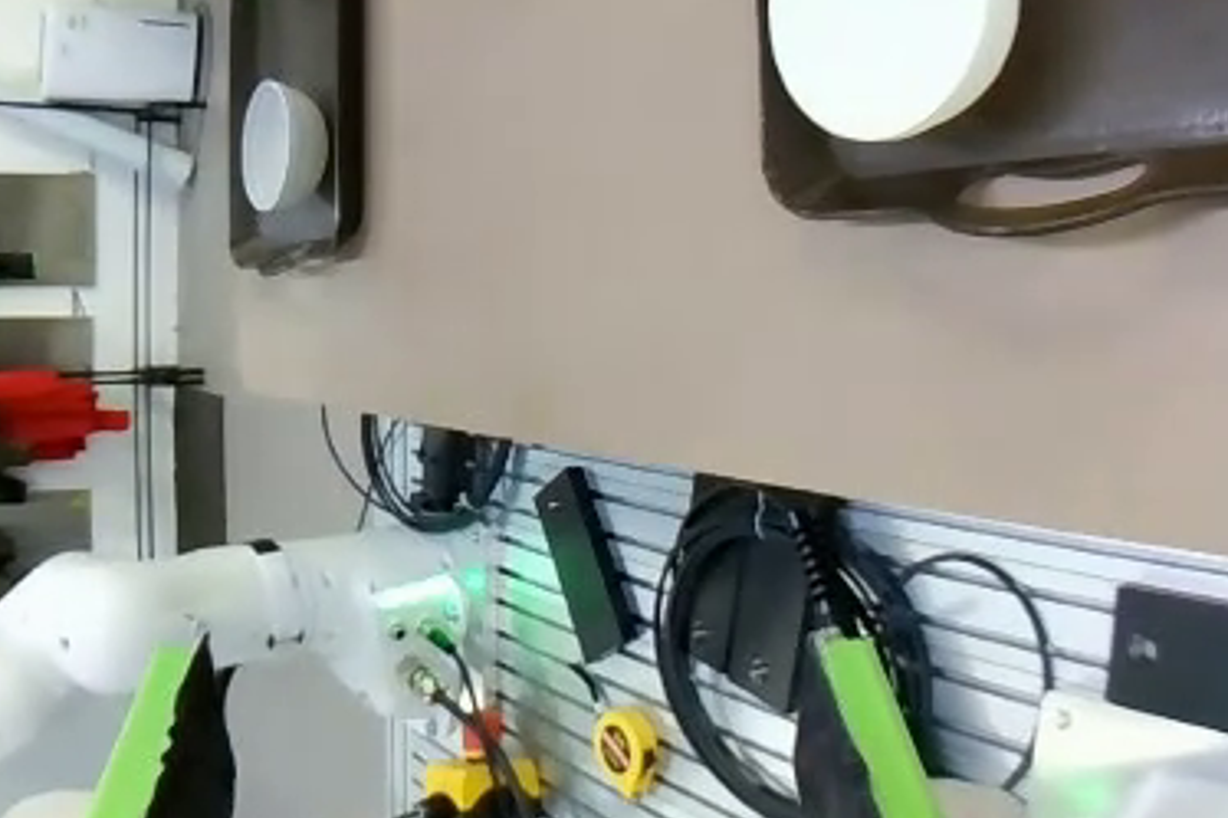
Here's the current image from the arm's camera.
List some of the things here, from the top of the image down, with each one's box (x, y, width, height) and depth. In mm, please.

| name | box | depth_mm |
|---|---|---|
| white bowl | [240, 82, 88, 132] | 998 |
| black power adapter | [535, 466, 105, 201] | 918 |
| yellow tape measure | [591, 710, 69, 92] | 888 |

